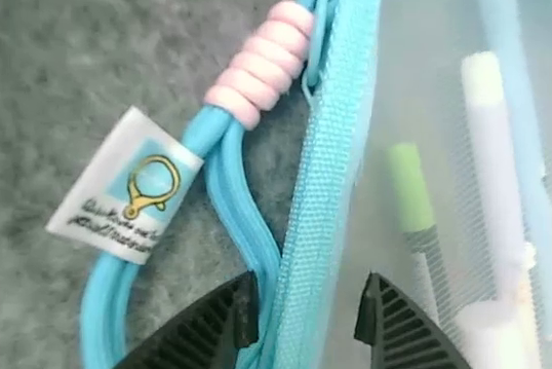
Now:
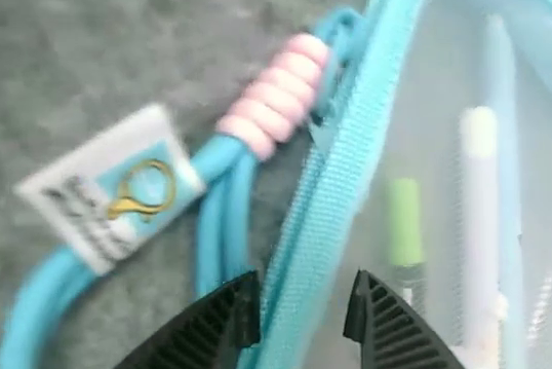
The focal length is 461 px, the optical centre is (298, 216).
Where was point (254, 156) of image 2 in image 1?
moved
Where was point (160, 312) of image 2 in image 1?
hidden
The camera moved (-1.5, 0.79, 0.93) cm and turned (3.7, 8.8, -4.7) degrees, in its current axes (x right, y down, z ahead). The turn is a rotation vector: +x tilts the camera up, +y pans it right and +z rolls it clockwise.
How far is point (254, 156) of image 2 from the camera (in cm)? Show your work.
Match in image 1: it moved, so can't triangulate
Depth ~ 11.5 cm
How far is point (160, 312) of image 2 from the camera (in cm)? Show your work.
Match in image 1: hidden, so can't triangulate
Depth ~ 11.3 cm
